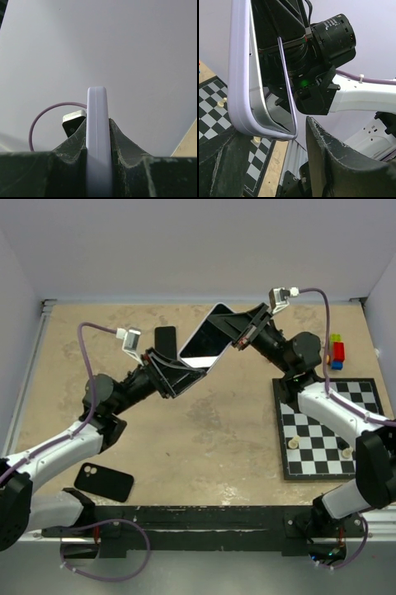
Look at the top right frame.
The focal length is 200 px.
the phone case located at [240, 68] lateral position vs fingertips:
left: 0.015 m
